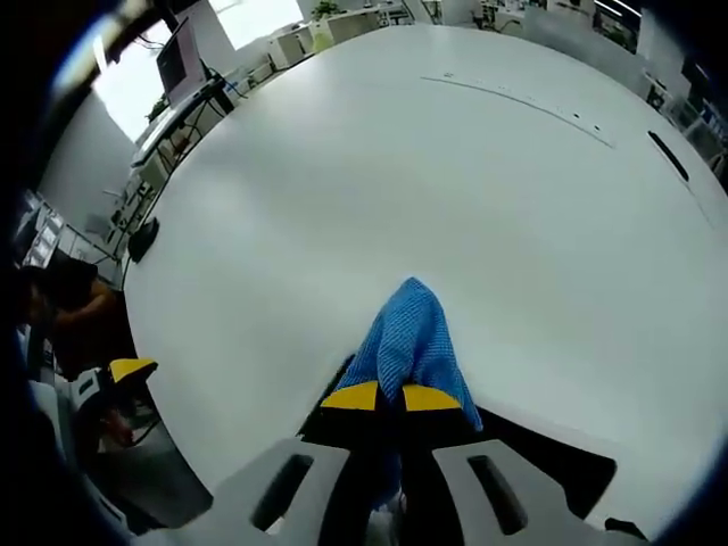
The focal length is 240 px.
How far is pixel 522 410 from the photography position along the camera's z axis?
0.11 metres

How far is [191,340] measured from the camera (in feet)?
0.60

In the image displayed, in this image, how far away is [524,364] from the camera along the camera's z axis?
0.403 ft

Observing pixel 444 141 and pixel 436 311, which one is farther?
pixel 444 141

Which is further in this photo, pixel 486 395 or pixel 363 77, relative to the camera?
pixel 363 77

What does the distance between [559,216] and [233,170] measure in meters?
0.39

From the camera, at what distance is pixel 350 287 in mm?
167

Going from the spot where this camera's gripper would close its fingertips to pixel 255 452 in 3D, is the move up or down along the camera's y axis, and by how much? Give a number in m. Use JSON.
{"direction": "down", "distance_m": 0.085}

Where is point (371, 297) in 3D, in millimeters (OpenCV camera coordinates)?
(-3, 15, 161)

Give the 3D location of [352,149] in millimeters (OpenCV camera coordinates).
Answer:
(-25, -130, 223)

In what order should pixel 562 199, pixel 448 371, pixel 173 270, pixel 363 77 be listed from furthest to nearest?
pixel 363 77
pixel 173 270
pixel 562 199
pixel 448 371

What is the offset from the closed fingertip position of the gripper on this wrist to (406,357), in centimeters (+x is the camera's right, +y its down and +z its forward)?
(0.2, -2.0, -2.9)

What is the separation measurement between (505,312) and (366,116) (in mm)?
258

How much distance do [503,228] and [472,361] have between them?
0.10 metres

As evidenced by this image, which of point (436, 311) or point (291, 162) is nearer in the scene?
point (436, 311)

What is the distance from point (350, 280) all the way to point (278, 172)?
16.6cm

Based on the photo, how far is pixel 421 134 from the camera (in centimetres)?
21.3

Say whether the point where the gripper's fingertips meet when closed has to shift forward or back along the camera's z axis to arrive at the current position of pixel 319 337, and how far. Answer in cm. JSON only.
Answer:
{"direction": "forward", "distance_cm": 3.1}

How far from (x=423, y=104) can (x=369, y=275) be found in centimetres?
23.1

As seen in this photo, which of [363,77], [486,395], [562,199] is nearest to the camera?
[486,395]

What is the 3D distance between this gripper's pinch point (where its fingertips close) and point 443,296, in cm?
5.8

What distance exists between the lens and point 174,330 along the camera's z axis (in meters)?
0.19

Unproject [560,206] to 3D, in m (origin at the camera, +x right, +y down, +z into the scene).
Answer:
(0.159, -0.059, 0.156)

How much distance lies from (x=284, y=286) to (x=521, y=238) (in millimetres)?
185

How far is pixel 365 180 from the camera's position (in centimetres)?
20.2

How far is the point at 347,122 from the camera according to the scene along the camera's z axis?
24.6 centimetres

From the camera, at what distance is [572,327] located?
0.402 ft
